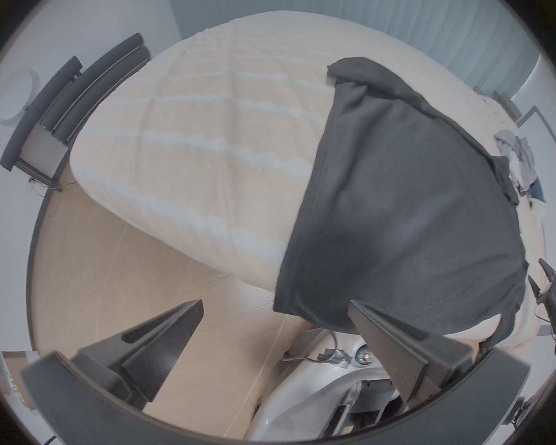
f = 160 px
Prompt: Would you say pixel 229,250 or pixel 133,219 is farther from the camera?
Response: Of pixel 229,250 and pixel 133,219, the more distant from the viewpoint is pixel 133,219.

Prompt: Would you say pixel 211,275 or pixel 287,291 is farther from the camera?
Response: Of pixel 211,275 and pixel 287,291, the more distant from the viewpoint is pixel 211,275.

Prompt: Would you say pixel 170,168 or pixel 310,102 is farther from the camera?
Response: Of pixel 170,168 and pixel 310,102, the more distant from the viewpoint is pixel 310,102.

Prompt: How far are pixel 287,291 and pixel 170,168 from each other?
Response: Straight-line distance, pixel 287,291 to pixel 170,168: 16.5 centimetres.

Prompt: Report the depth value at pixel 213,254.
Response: The z-distance from the camera to pixel 213,254 is 14.0 centimetres.

